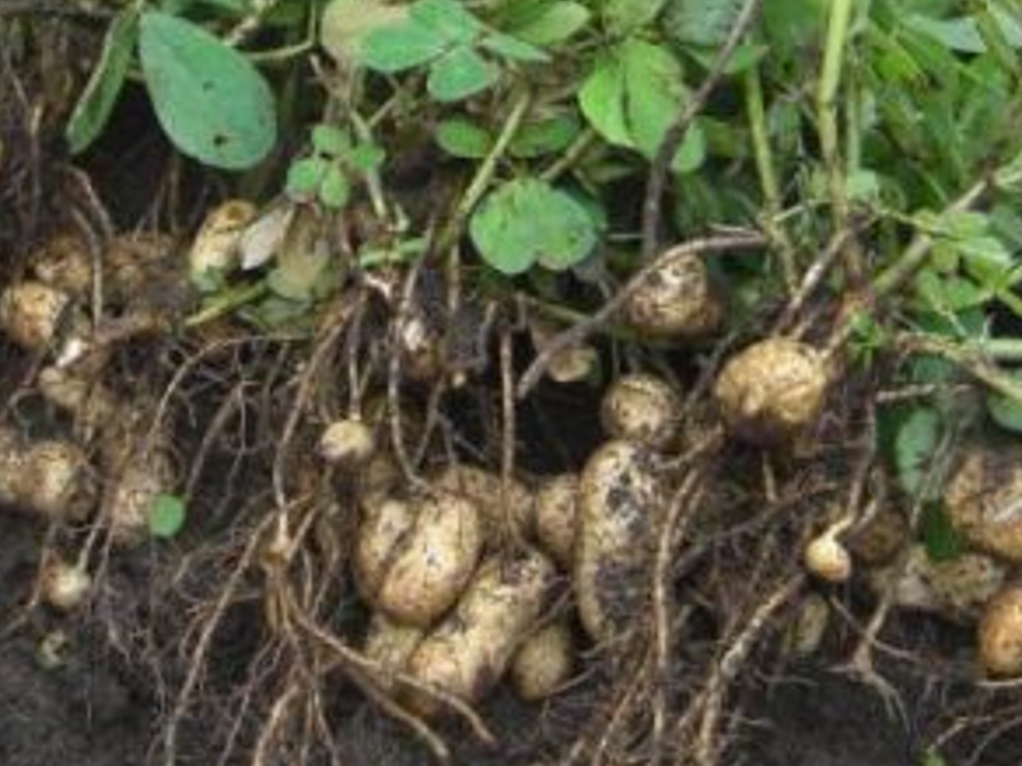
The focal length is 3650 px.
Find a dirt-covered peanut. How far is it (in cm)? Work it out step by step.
Location: (614, 536)
Edge pixels: (600, 641), (624, 438)
Apparent span = √((624 - 600)² + (641 - 438)²) = 204 px
Real span ≈ 4.1 cm
Depth = focal length · real span / apparent span = 3650 · 4.1 / 204 = 73.4 cm
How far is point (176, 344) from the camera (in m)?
0.792
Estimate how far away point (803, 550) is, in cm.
73.4
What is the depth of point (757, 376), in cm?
71.9
